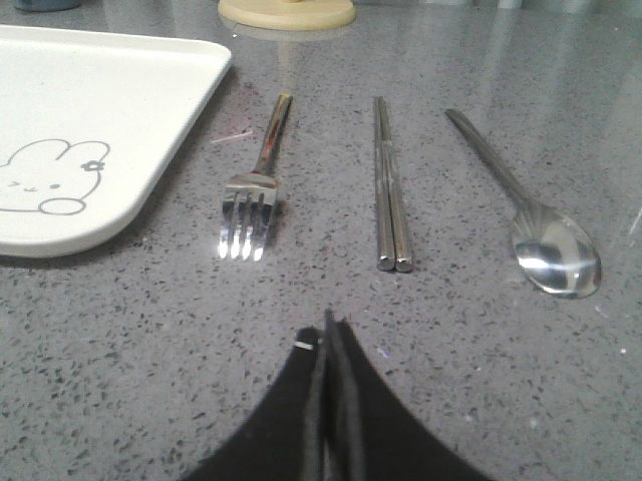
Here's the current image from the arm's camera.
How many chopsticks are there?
There are two chopsticks.
What's the z-distance of the steel spoon at column 537, row 226 from the camera? Roughly is fine.
about 9 in
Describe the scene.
Metal utensils are laid out on a speckled grey surface, with a fork, a pair of chopsticks and a spoon side by side. A white tray with a simple cartoon animal drawing sits to the left. The dark tip of the gripper shows at the bottom, and parts of other objects are at the top edge.
Which is the closer of the two, the spot at pixel column 529, row 165 or the spot at pixel column 215, row 57?
the spot at pixel column 529, row 165
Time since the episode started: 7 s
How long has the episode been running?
7 seconds
Quick one: depth of the steel fork at column 252, row 196? Roughly is fine.
about 9 in
Okay, the spot at pixel column 156, row 175 versus the spot at pixel column 343, row 374: which one's closer to the camera?
the spot at pixel column 343, row 374
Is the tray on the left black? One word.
White
